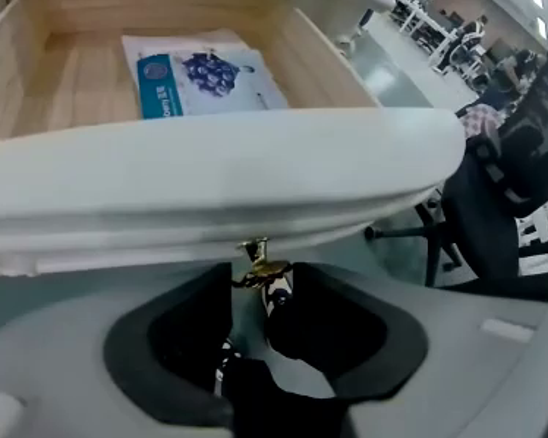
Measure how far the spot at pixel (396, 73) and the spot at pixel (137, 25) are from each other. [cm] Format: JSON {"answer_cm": 270.3}
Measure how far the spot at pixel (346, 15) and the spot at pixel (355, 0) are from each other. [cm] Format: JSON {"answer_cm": 3.1}
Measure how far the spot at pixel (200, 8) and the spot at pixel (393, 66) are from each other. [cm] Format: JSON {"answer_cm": 277.3}
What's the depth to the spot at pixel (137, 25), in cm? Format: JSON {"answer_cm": 17.6}
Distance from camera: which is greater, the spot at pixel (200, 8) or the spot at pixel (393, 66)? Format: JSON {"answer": "spot at pixel (393, 66)"}
